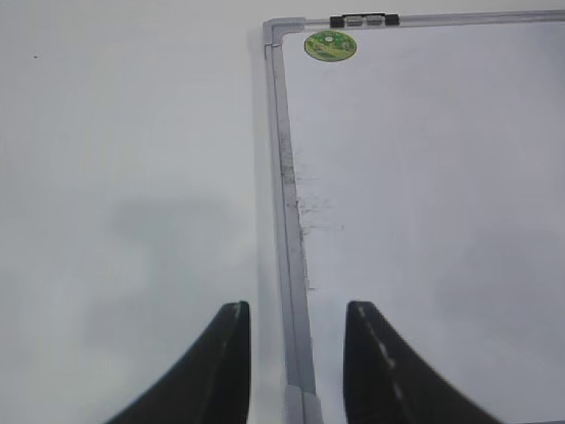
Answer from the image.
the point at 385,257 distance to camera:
36.6 centimeters
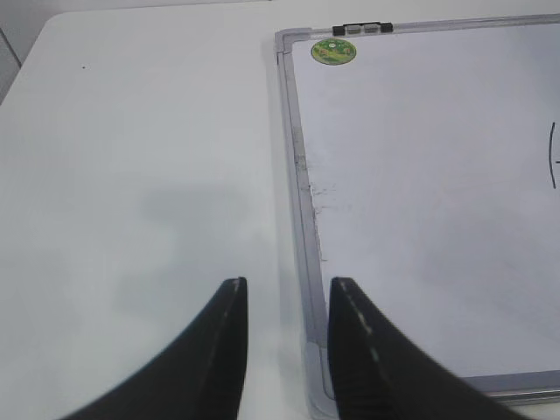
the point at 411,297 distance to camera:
32.9 centimeters
